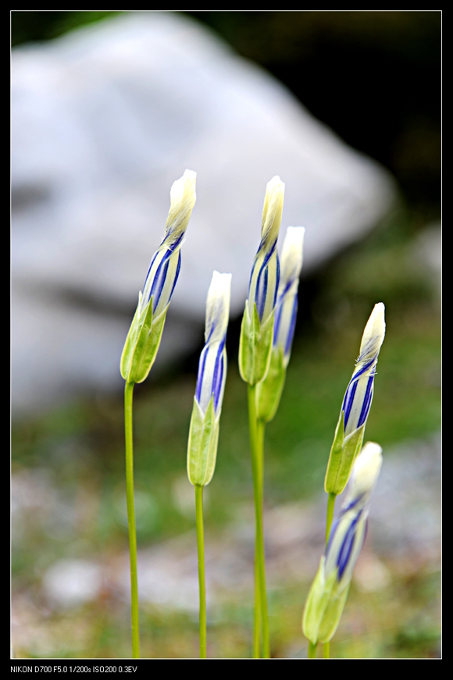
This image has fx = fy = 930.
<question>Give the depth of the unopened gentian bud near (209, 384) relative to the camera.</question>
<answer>20.0cm</answer>
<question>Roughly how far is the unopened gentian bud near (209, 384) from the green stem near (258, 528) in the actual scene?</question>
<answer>3.2cm</answer>
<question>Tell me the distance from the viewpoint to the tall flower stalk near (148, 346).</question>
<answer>19.5cm</answer>
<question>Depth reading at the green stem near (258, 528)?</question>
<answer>19.9cm</answer>
